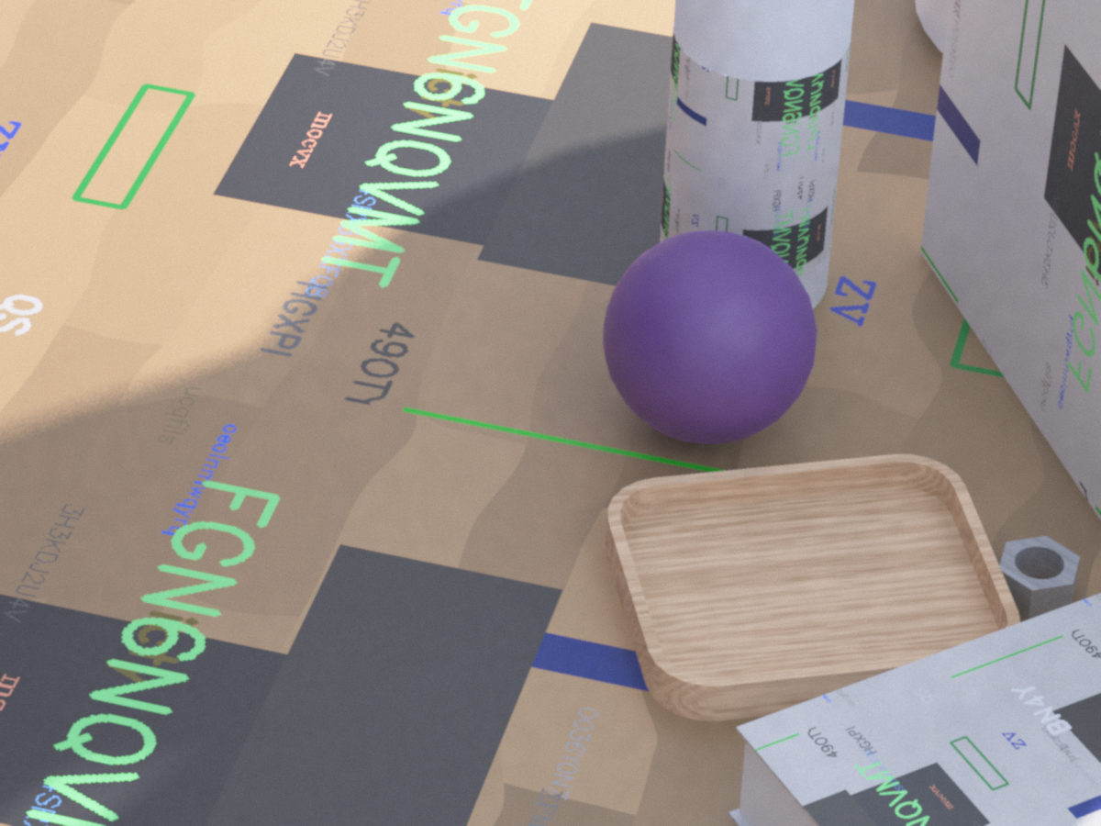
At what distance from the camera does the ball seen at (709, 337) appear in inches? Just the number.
40.7
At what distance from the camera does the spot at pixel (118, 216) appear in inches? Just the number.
45.0
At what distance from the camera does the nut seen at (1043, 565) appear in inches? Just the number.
40.6
